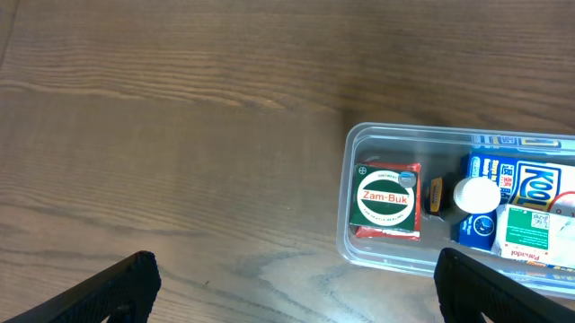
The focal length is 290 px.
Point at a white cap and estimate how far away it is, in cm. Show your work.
Position in the image: (476, 192)
Endpoints: (477, 178), (477, 213)
Size in pixels = 213 - 178 = 35 px
Real size ≈ 3.0 cm
Depth = focal length · real size / size in pixels = 290 · 3.0 / 35 = 24.9 cm
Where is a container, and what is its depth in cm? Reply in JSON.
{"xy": [386, 250], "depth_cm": 34.9}
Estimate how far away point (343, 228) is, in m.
0.303
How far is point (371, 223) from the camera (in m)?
0.293
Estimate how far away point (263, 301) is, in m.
0.370
